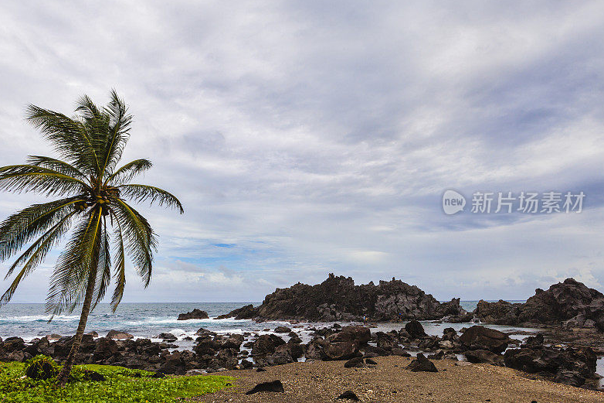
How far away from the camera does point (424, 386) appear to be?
19.0 m

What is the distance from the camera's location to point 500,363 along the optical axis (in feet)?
90.5

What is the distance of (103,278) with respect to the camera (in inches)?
738

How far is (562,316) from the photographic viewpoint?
68865 mm

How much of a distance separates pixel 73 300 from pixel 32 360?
5.76 metres

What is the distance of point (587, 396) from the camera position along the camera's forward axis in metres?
17.3

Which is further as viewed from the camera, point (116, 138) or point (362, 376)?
point (362, 376)

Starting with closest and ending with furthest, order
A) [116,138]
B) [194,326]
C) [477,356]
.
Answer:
[116,138] < [477,356] < [194,326]

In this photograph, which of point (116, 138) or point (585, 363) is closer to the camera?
point (116, 138)

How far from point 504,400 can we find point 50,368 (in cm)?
2293

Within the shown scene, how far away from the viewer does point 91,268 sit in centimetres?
1653

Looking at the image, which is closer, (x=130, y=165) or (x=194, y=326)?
(x=130, y=165)

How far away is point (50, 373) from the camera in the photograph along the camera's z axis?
1713 centimetres

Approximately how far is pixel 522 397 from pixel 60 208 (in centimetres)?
2507

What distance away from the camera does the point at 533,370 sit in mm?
24603

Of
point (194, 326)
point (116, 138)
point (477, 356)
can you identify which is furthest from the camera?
point (194, 326)

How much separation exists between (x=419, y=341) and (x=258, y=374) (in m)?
29.3

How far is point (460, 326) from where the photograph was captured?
77454 mm

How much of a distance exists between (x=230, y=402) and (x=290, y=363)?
13450mm

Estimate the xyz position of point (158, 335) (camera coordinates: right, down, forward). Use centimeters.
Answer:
(-2324, 2169, 5420)

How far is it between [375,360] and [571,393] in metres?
14.0

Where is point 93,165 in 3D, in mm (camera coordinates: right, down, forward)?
(-10838, -1847, 17452)

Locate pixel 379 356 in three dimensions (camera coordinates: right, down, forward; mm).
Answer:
(7399, 14721, 31613)
